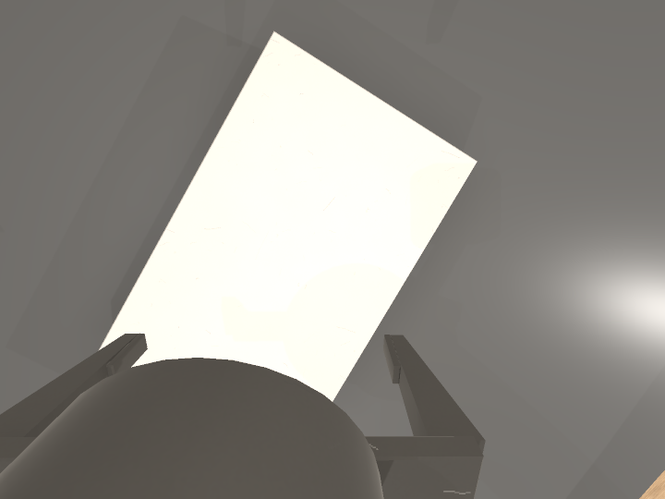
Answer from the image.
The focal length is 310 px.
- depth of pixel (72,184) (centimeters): 19.9
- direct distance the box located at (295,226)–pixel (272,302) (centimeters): 4.7
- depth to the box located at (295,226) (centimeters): 18.1
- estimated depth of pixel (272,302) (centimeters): 18.4
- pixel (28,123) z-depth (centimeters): 19.5
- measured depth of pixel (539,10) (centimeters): 20.5
